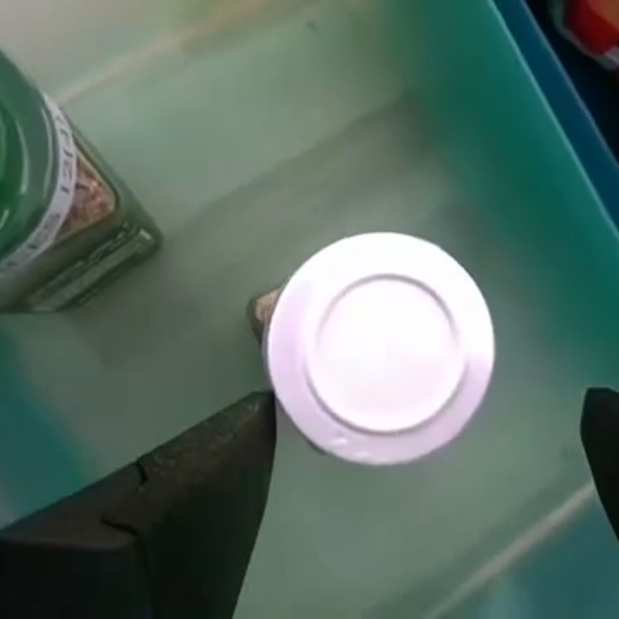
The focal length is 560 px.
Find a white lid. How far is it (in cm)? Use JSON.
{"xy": [380, 332], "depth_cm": 11.0}
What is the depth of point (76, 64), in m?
0.190
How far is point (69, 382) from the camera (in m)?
0.192
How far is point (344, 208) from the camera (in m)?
0.213
